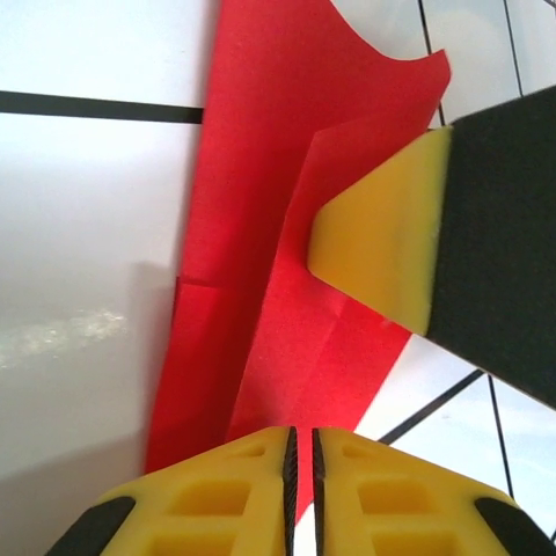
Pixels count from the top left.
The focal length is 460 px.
sideways offset of the sheet seen at [266, 174] from fingertips: 10 mm to the left
up-down alignment to the sheet seen at [266, 174], tool frame: 44 mm up
the sheet seen at [266, 174] ahead of fingertips along the tool axis: 52 mm
